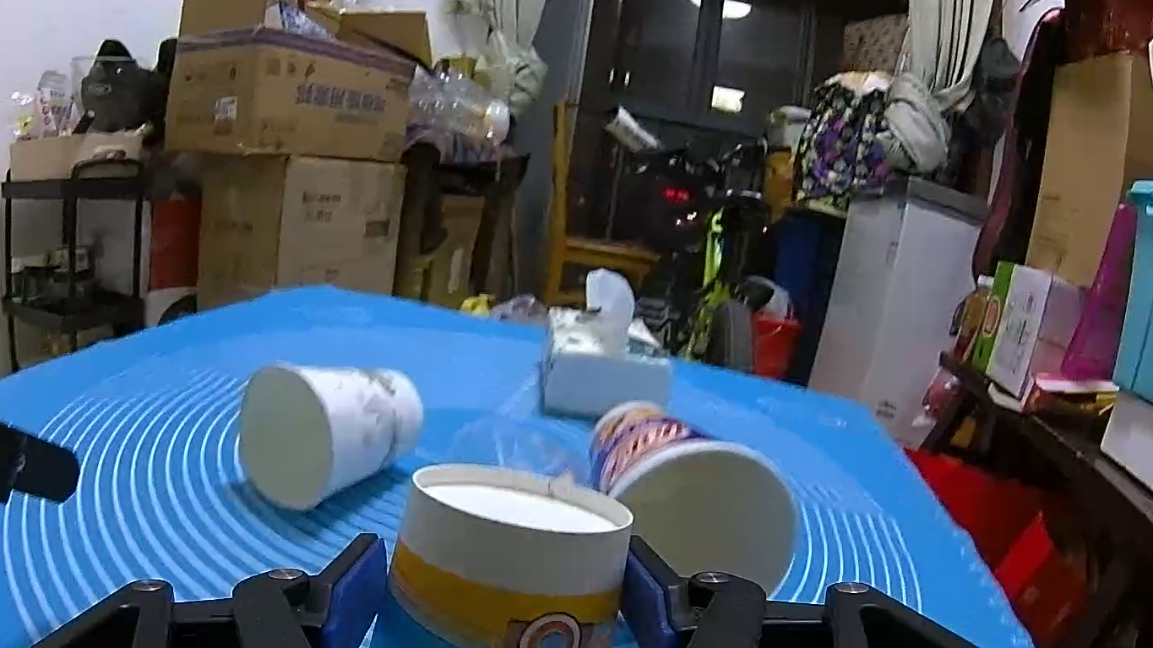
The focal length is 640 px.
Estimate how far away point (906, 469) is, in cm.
45.1
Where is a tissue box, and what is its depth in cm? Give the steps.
Position in the image: (586, 379)
Edges: (543, 358), (671, 374)
Span in pixels = sqrt((671 - 543)^2 + (374 - 358)^2) = 129 px
Actual span: about 9.4 cm
Distance = focal length * actual span / span in pixels = 640 * 9.4 / 129 = 46.6 cm
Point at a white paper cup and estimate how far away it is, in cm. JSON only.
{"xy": [318, 429], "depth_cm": 26.9}
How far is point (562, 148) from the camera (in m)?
2.002
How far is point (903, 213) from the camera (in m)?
1.227
